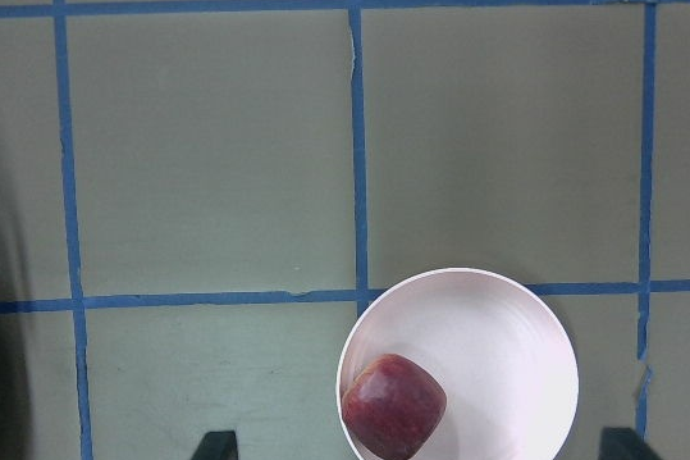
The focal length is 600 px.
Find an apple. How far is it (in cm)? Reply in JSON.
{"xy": [393, 405], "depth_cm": 43.5}
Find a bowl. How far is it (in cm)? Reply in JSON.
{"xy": [470, 324], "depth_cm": 50.4}
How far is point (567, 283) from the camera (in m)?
0.509
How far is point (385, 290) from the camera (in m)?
0.506
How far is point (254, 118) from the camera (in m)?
0.492
